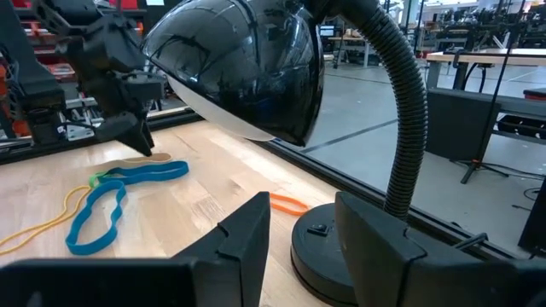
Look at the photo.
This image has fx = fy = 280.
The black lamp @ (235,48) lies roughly 0.104 meters from the fingertips.
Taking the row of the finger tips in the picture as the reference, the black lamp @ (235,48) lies above it.
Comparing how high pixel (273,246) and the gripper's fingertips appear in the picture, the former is lower.
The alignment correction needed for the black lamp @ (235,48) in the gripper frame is 0.034 meters to the left and 0.058 meters up.
